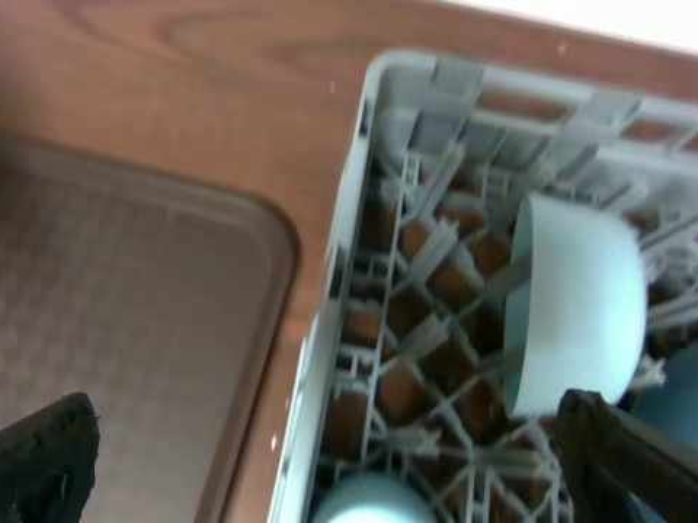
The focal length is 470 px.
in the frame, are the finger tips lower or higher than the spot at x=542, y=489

higher

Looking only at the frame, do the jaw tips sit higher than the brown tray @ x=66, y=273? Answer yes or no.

no

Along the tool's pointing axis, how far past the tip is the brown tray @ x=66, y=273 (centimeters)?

21.5cm

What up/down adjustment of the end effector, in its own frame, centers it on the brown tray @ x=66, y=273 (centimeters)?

down: 7.1cm

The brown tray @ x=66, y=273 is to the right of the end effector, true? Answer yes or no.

no

